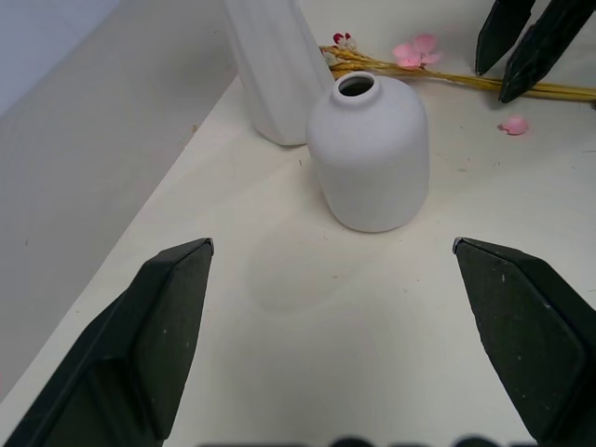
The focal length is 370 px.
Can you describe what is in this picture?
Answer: A view between dark gripper fingers shows two pale vases on a whitish surface, with yellowish stems and pink flowers lying behind them and part of another dark object at the upper right.
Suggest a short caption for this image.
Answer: Pale vases and pink flowers before a gripper
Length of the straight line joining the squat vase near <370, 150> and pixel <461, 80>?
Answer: 12.8 centimetres
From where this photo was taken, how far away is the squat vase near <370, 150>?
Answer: 14.9 centimetres
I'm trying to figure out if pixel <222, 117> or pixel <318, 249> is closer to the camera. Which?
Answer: pixel <318, 249>
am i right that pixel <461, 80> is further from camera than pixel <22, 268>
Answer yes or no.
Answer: no
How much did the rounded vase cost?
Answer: The photo doesn't show its price, so I can't tell.
